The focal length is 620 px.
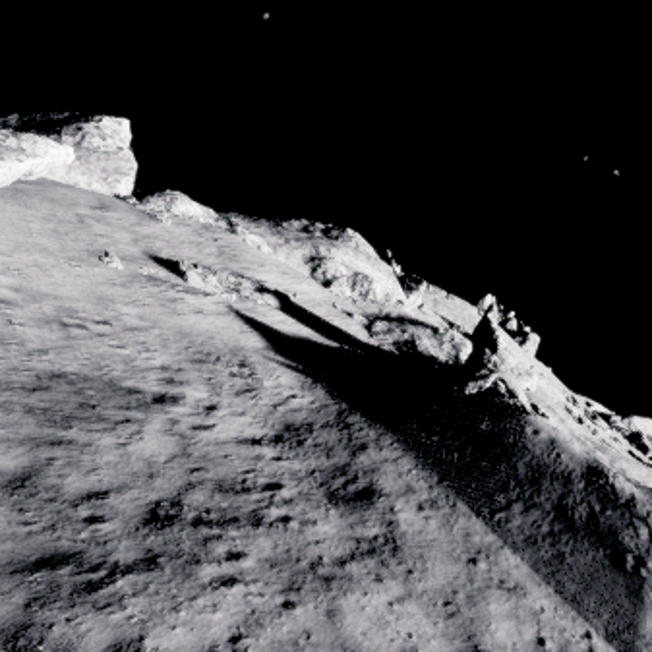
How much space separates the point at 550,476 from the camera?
18.9 meters

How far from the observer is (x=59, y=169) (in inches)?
1567

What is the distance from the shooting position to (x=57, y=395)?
15.4 meters

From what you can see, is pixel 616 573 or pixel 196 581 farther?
pixel 616 573

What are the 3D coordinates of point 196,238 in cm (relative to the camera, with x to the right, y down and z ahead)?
(-748, -543, 3832)

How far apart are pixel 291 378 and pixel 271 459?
7630 millimetres

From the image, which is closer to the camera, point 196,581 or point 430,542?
point 196,581

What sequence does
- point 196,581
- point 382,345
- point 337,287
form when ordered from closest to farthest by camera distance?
1. point 196,581
2. point 382,345
3. point 337,287

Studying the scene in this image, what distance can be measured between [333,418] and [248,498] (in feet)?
24.5

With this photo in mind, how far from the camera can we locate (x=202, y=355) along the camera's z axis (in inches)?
894

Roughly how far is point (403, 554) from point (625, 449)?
4957 cm

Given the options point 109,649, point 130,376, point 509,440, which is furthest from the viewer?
point 509,440

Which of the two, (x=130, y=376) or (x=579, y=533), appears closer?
(x=579, y=533)

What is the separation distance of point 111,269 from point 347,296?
18.9m

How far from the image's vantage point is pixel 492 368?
25301mm

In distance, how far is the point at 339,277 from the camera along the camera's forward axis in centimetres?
4393

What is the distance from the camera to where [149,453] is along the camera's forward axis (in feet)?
46.8

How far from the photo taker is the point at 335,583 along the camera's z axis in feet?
37.4

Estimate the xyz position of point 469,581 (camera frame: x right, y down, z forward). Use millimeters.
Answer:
(2968, 5002, 13030)

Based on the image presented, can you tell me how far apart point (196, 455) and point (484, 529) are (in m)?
7.18

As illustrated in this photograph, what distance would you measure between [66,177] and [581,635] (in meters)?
37.2

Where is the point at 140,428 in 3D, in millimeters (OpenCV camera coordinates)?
(-4024, 2163, 15380)

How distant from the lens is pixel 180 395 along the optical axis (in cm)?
1859
